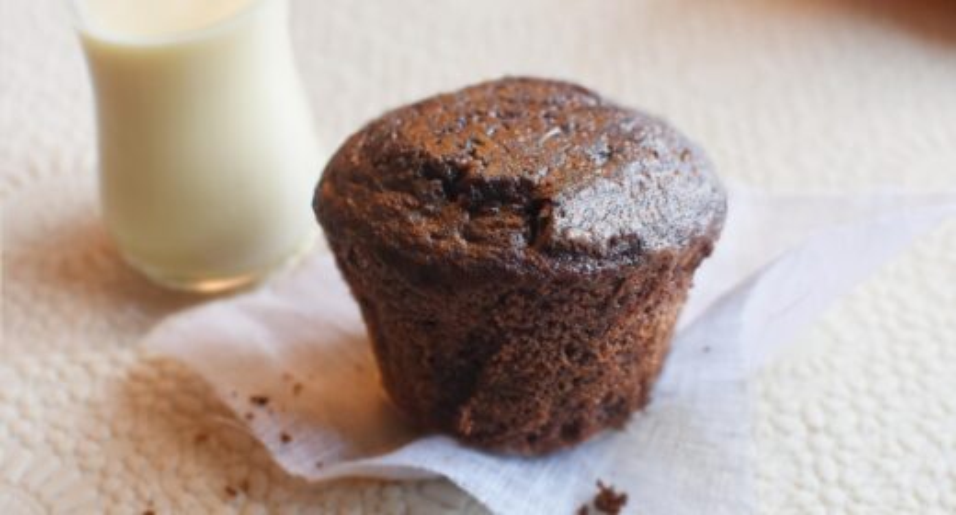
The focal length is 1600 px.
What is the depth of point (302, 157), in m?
0.378
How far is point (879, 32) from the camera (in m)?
0.458
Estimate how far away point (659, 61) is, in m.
0.451
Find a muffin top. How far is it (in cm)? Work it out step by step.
Location: (521, 181)
Edge pixels: (322, 177), (719, 184)
Size in pixels = sqrt((719 - 322)^2 + (184 - 177)^2) = 397 px
Actual size ≈ 7.5 cm
Depth = focal length * actual size / size in pixels = 1600 * 7.5 / 397 = 30.2 cm
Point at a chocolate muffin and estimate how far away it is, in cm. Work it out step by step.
Location: (521, 256)
Edge pixels: (326, 234), (690, 271)
Size in pixels = sqrt((690 - 326)^2 + (271 - 234)^2) = 366 px
Actual size ≈ 6.9 cm
Depth = focal length * actual size / size in pixels = 1600 * 6.9 / 366 = 30.2 cm
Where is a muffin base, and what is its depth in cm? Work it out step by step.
Location: (517, 344)
Edge pixels: (374, 341), (668, 344)
Size in pixels = sqrt((668 - 374)^2 + (344 - 341)^2) = 294 px
Actual size ≈ 5.6 cm
Depth = focal length * actual size / size in pixels = 1600 * 5.6 / 294 = 30.5 cm
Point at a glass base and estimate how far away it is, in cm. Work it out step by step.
Location: (223, 280)
Edge pixels: (149, 280), (307, 252)
Size in pixels = sqrt((307 - 149)^2 + (280 - 252)^2) = 160 px
Actual size ≈ 3.7 cm
Depth = focal length * actual size / size in pixels = 1600 * 3.7 / 160 = 37.0 cm
